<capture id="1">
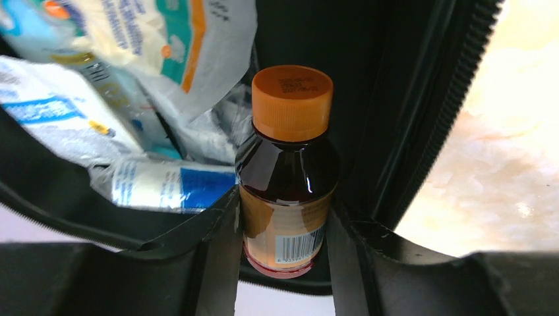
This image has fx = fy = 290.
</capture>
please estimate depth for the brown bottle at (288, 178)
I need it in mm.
105
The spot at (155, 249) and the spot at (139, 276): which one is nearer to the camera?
spot at (139, 276)
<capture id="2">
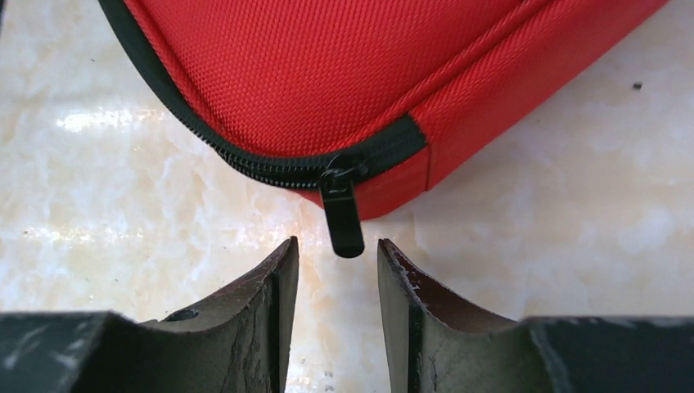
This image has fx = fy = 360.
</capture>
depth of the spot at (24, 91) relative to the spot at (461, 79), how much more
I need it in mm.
148
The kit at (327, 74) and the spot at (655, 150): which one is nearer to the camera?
kit at (327, 74)
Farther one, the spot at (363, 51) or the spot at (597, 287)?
spot at (597, 287)
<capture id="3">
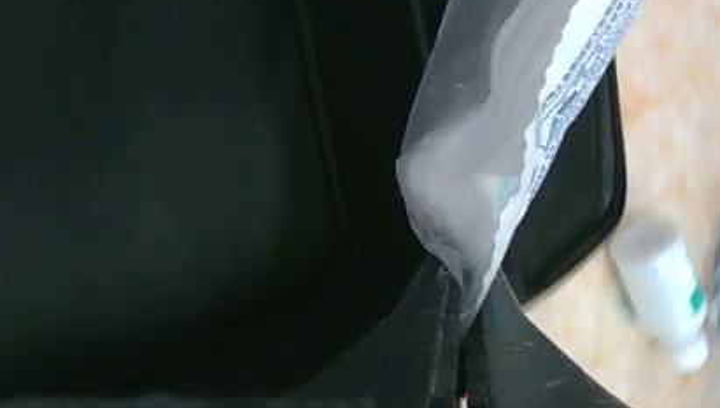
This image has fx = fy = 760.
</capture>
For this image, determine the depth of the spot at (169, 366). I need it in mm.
296
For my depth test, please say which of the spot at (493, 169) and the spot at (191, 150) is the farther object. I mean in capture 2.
spot at (191, 150)
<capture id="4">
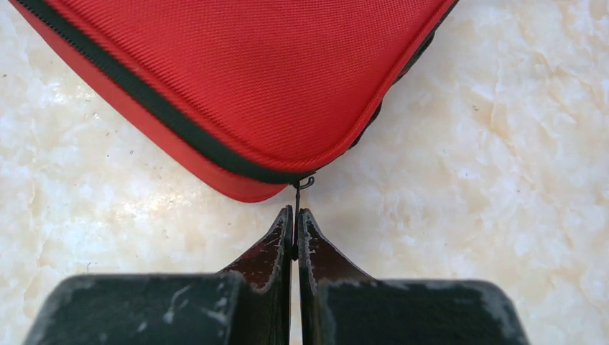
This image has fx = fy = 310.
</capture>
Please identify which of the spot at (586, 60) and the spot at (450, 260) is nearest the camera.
spot at (450, 260)
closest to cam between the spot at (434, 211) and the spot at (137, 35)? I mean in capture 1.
spot at (137, 35)
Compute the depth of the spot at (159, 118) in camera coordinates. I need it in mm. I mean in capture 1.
204
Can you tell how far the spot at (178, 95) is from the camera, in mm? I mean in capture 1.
131
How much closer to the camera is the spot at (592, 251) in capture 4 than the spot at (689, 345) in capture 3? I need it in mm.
179
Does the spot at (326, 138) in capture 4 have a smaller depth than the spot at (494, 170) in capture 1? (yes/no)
yes
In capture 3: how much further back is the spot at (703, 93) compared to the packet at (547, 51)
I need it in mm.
418
